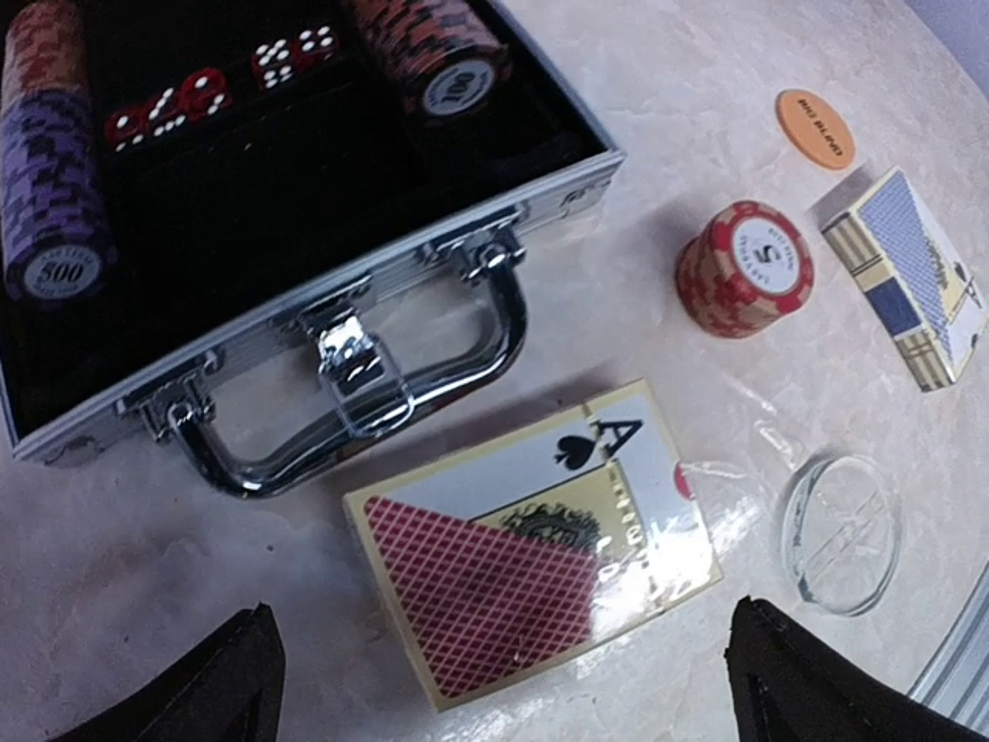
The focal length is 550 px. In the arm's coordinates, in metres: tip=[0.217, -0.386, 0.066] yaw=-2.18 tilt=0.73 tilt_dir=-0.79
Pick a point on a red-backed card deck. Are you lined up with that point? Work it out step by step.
Red-backed card deck: at (523, 549)
Going straight down, the gripper lands at: (478, 608)
Offset right in the picture ~ 0.013 m
Offset up in the picture ~ 0.015 m
Picture right, in the arm's axes = (cos(yaw), sin(yaw)) = (cos(-2.18), sin(-2.18)) = (-0.572, -0.820)
Picture up, in the arm's axes = (-sin(yaw), cos(yaw)) = (0.820, -0.572)
Move = offset right * picture right + offset up * picture up = 0.013 * (-0.572, -0.820) + 0.015 * (0.820, -0.572) = (0.005, -0.019) m
New position = tip + move = (0.217, -0.386) + (0.005, -0.019) = (0.222, -0.405) m
Distance to move = sqrt(0.005**2 + (-0.019)**2) = 0.01965 m
Lined up (within 0.02 m)? 0.01965 < 0.02, so yes
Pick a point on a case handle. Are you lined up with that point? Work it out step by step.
Case handle: at (359, 362)
Going straight down, the gripper lands at: (478, 608)
Offset right in the picture ~ -0.032 m
Offset up in the picture ~ 0.065 m
Picture right, in the arm's axes = (cos(yaw), sin(yaw)) = (cos(-2.18), sin(-2.18)) = (-0.572, -0.820)
Picture up, in the arm's axes = (-sin(yaw), cos(yaw)) = (0.820, -0.572)
Move = offset right * picture right + offset up * picture up = -0.032 * (-0.572, -0.820) + 0.065 * (0.820, -0.572) = (0.072, -0.011) m
New position = tip + move = (0.217, -0.386) + (0.072, -0.011) = (0.289, -0.397) m
Distance to move = sqrt(0.072**2 + (-0.011)**2) = 0.073 m
Lined up (within 0.02 m)? 0.073 >= 0.02, so no
